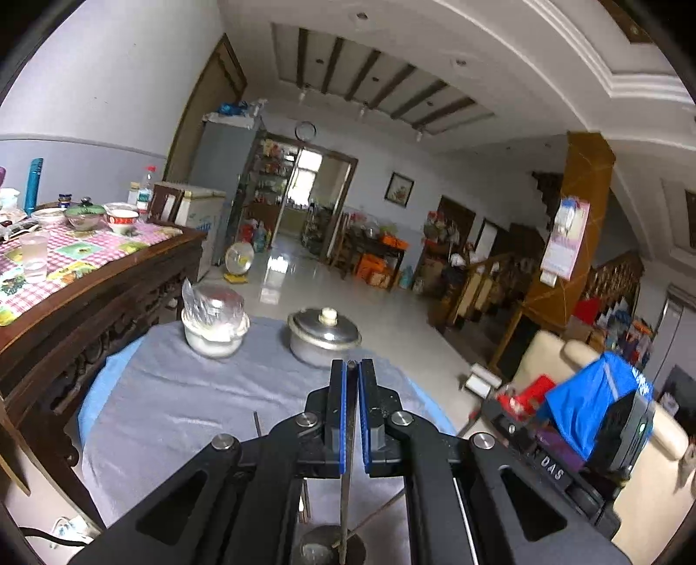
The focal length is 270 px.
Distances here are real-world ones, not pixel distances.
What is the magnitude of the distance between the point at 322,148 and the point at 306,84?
1.32 m

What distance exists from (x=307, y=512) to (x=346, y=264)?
4.44 metres

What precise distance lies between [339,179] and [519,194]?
3.83 meters

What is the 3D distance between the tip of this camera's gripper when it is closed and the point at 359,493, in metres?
0.40

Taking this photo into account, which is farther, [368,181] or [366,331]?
[368,181]

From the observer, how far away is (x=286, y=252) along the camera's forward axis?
4.66m

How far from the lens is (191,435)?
14.59 inches

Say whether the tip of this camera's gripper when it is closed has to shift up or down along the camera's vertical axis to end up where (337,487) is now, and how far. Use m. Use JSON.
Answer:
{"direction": "down", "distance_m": 0.298}

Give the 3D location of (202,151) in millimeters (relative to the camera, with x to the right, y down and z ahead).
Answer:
(-1625, -1648, 2343)

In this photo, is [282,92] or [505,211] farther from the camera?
[505,211]

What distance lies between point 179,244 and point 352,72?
318.2 cm

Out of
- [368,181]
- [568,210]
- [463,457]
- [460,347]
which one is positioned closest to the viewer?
[463,457]

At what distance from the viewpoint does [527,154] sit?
2.95m

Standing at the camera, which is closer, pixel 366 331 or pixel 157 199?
pixel 157 199

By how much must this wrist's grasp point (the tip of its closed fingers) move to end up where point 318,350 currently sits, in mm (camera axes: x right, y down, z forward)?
(-78, 105, 571)

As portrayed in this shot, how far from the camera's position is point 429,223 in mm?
4989

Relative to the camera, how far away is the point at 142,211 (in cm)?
76.1

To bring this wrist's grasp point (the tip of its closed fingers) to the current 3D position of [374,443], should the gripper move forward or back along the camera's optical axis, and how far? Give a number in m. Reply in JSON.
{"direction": "back", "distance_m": 0.060}

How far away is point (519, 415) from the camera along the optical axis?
1.34 metres

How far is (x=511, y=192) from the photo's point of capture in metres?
4.68

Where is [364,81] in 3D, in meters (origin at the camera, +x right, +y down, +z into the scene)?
(0.223, -2.781, 2.595)

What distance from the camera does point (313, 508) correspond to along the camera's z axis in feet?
1.08

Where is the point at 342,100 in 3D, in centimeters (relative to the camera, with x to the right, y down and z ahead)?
(-6.8, -304.9, 329.8)

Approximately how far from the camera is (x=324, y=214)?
4.88m

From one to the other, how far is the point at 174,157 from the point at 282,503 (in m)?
2.92

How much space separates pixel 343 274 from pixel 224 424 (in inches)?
163.12

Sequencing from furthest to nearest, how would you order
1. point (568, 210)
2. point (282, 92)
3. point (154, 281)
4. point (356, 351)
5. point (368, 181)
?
point (368, 181)
point (282, 92)
point (568, 210)
point (356, 351)
point (154, 281)
